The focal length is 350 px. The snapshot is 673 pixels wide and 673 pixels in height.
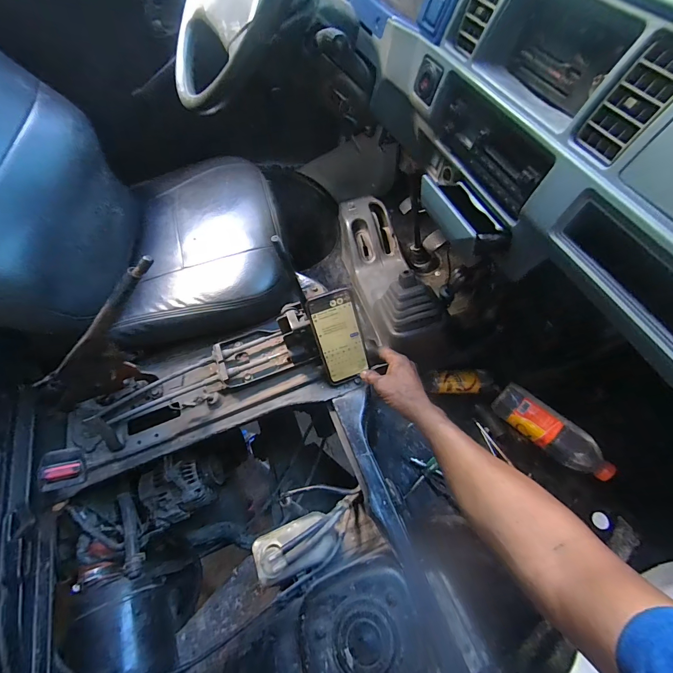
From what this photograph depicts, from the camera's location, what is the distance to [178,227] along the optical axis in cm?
71.5

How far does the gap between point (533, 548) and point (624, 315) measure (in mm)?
237

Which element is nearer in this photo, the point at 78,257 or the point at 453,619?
the point at 453,619

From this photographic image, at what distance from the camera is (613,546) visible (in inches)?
25.95

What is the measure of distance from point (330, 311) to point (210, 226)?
326 mm

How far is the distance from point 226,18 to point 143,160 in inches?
17.16

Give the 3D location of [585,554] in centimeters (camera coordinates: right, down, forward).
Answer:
(22.1, 19.4, 31.0)

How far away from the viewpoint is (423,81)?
18.27 inches

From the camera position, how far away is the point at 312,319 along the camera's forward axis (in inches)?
22.34

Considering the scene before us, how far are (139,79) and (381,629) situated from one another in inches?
40.99

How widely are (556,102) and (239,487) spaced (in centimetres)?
93.9

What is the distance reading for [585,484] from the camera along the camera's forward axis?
699mm

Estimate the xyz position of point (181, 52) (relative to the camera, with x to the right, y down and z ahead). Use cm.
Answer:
(-24.8, -45.4, 55.7)

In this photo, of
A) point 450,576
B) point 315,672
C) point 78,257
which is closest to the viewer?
point 315,672

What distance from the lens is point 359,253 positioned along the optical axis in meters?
0.94

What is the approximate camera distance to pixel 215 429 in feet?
1.99

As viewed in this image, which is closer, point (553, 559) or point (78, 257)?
point (553, 559)

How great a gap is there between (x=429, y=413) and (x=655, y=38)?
425 millimetres

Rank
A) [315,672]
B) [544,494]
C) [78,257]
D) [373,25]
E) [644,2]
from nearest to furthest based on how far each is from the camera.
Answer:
[644,2] → [544,494] → [315,672] → [373,25] → [78,257]

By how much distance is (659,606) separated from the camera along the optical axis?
0.25 meters

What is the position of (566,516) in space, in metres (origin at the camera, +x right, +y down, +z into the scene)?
(0.232, 0.182, 0.352)

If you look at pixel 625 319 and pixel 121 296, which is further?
pixel 121 296

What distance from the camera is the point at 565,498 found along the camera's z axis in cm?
71.3
